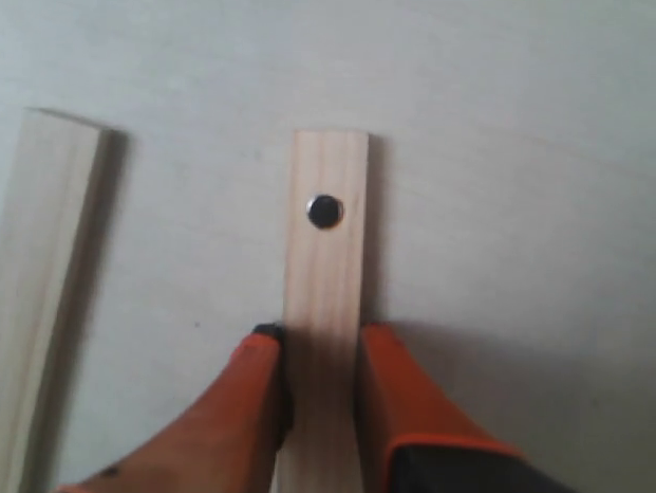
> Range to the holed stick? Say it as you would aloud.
Eleven centimetres.
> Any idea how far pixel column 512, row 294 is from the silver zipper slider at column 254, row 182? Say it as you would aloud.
Silver zipper slider not visible.
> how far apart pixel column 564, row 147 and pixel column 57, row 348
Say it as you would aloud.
Eleven centimetres.
